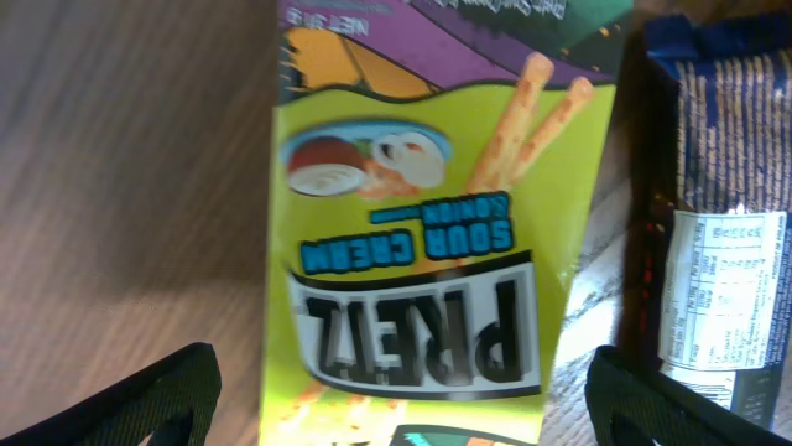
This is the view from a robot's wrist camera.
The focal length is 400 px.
To slide the blue packet near (719, 290) away from the centre of the photo, which side of it should you push on, left or right?
Left.
For 'the gripper does not have the blue packet near (719, 290) on its ___ side' to be inaccurate in the camera view, which word goes in the blank, right or left?
Right.
